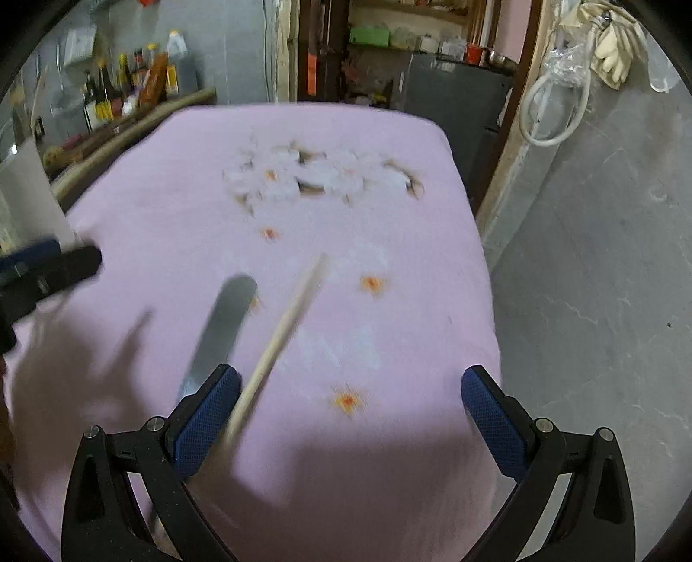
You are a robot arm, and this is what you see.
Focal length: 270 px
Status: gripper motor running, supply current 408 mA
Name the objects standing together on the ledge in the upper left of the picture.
bottles
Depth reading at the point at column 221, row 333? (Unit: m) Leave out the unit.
0.123
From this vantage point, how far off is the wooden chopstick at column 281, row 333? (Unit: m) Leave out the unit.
0.125
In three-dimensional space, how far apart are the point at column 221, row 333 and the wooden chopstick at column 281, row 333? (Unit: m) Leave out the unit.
0.032
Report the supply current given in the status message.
408 mA
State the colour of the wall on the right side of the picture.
grey
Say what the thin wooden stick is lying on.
the flowered tablecloth
